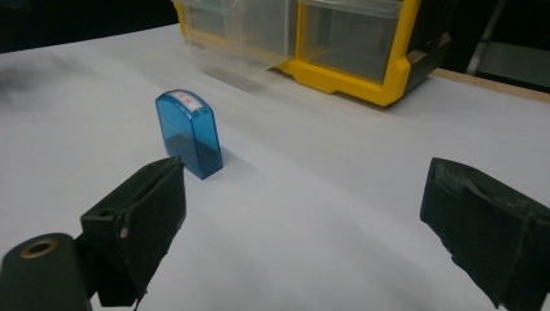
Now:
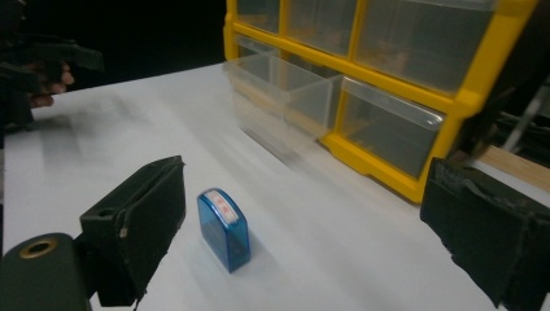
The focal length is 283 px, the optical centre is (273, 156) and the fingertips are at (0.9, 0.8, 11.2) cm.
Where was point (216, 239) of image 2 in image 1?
[185, 149]
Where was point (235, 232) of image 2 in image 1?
[201, 126]
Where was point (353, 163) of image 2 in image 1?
[319, 83]
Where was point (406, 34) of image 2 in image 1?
out of view
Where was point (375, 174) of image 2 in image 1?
[341, 88]
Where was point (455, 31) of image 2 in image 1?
out of view
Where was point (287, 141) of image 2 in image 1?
[249, 74]
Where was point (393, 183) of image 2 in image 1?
[360, 91]
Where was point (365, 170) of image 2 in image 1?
[331, 87]
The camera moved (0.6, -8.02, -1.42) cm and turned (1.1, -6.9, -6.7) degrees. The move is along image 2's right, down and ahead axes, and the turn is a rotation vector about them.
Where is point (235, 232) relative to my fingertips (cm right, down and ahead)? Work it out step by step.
Match in image 1: (201, 126)
Lens distortion: small
With the camera's turn undone = (201, 126) rotated by (-1.1, 6.9, 6.7) degrees = (240, 126)
Parallax in y = 126 - 232 = -106 px
Pixels from centre = 126 - 156 = -30 px
Depth = (focal length * move down - pixels from centre * move ahead) / parallax = (283 * (-8.02) - (-30) * (-1.42)) / (-106) = (-2269.66 - 42.6) / (-106) = -2312.26 / (-106) = 21.8 cm
Right of the camera = (x - centre x) * depth / focal length = (235 - 273) * 21.8 / 283 = -2.9 cm
Down from the camera = (y - centre y) * depth / focal length = (232 - 156) * 21.8 / 283 = 5.9 cm
From the fingertips = (right, down, depth) - fingertips = (-2.9, 5.9, 21.8) - (0.9, 0.8, 11.2) = (-3.8, 5.1, 10.6) cm
Between the fingers? no
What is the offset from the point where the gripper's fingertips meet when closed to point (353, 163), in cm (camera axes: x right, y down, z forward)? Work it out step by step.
Match in image 1: (319, 83)
Lens distortion: small
With the camera's turn undone = (319, 83) rotated by (-1.1, 6.9, 6.7) degrees = (363, 95)
Parallax in y = 95 - 163 = -68 px
Pixels from centre = 95 - 156 = -61 px
Depth = (focal length * move down - pixels from centre * move ahead) / parallax = (283 * (-8.02) - (-61) * (-1.42)) / (-68) = (-2269.66 - 86.62) / (-68) = -2356.28 / (-68) = 34.7 cm
Right of the camera = (x - centre x) * depth / focal length = (353 - 273) * 34.7 / 283 = 9.8 cm
Down from the camera = (y - centre y) * depth / focal length = (163 - 156) * 34.7 / 283 = 0.9 cm
From the fingertips = (right, down, depth) - fingertips = (9.8, 0.9, 34.7) - (0.9, 0.8, 11.2) = (8.9, 0.1, 23.5) cm
Between the fingers? no
